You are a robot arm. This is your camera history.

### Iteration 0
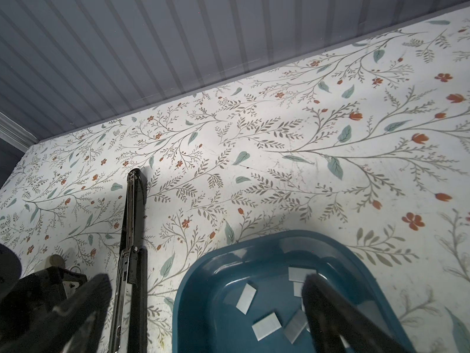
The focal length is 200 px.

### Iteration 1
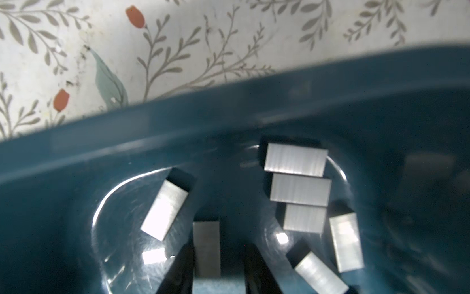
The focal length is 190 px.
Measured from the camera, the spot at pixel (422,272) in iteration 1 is 8 cm away.
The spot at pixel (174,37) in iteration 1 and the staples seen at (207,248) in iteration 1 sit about 9 cm from each other.
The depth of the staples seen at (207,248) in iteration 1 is 9 cm.
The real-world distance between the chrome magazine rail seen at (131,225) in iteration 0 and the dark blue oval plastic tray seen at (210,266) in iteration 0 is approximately 16 cm.
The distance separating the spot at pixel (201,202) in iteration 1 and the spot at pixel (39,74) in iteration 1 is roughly 9 cm.
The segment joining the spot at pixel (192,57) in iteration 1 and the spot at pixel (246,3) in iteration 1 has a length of 3 cm.
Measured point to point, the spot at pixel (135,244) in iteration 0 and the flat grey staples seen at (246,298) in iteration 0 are 17 cm apart.
